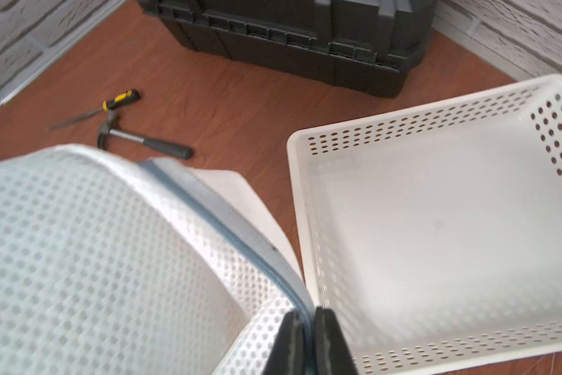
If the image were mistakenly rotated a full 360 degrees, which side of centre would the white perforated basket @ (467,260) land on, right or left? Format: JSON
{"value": "right"}
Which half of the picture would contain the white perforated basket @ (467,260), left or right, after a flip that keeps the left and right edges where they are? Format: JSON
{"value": "right"}
